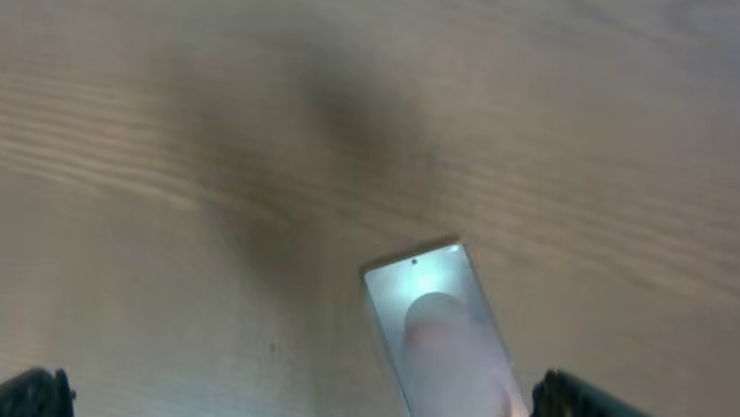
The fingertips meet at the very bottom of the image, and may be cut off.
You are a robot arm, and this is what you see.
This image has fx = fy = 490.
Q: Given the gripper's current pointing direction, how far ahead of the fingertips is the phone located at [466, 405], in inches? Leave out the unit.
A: 6.3
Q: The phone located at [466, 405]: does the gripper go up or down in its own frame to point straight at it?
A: down
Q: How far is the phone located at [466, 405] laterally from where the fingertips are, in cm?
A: right: 10.6
